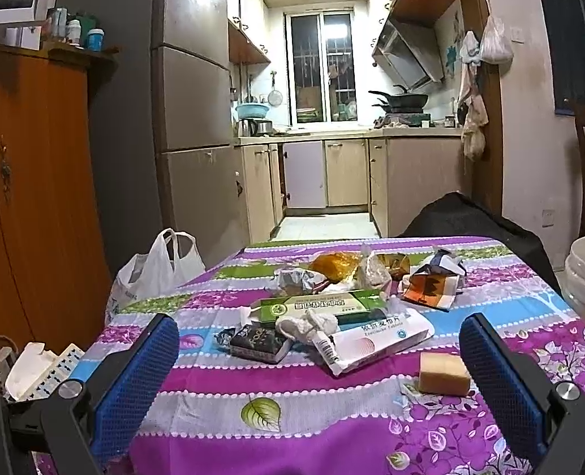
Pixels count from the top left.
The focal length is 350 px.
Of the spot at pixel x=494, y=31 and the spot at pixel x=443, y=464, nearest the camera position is the spot at pixel x=443, y=464.
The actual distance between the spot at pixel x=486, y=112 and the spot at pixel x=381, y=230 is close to three feet.
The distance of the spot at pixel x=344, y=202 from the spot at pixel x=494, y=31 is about eight feet.
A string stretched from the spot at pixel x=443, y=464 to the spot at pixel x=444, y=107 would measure eight feet.
